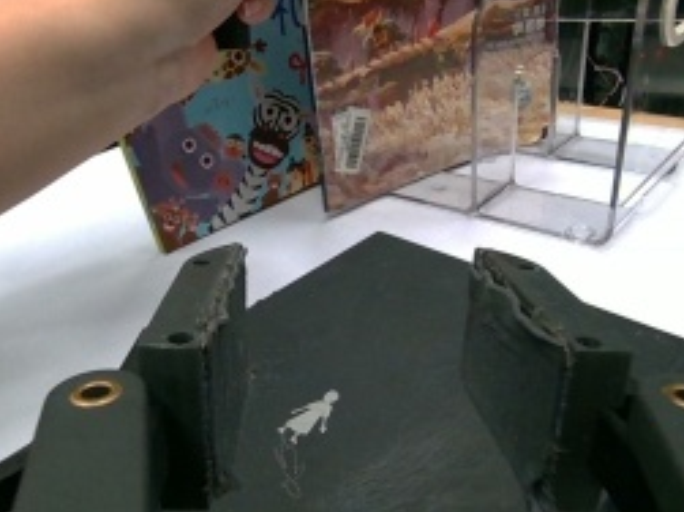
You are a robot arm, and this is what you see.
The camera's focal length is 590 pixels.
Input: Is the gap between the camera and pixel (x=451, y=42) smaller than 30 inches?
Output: Yes.
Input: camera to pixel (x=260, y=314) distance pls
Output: 236 millimetres.
